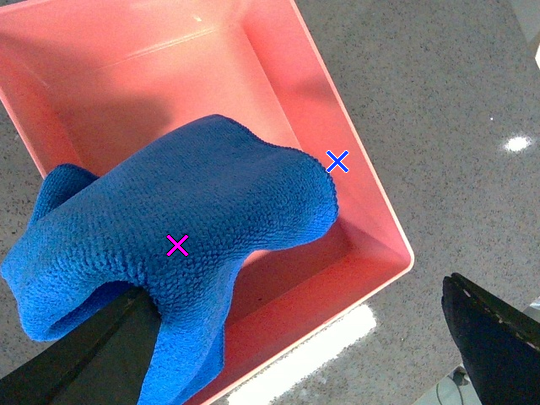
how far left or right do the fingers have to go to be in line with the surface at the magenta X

3.4 centimeters left

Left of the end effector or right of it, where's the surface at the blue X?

right

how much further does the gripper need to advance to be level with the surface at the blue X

23.3 centimeters

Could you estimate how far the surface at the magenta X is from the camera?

9.6 centimeters

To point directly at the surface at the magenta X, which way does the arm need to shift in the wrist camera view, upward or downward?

up

